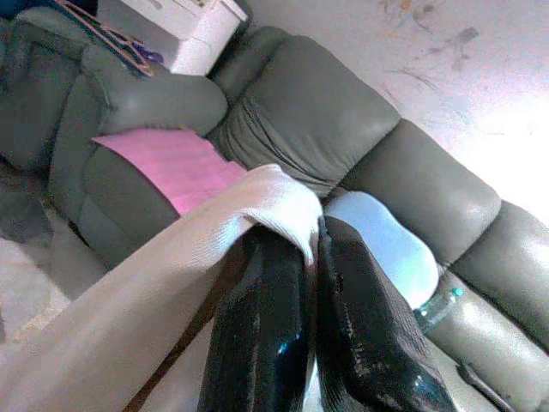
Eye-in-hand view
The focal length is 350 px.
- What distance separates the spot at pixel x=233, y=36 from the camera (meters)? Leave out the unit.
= 1.32
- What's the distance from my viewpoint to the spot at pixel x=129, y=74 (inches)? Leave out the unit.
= 35
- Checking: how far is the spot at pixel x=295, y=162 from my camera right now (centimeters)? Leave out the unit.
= 127
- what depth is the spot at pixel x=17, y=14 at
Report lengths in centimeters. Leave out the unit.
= 89
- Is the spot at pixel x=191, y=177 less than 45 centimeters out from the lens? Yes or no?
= no
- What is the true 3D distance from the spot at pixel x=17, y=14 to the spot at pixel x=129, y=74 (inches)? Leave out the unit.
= 13
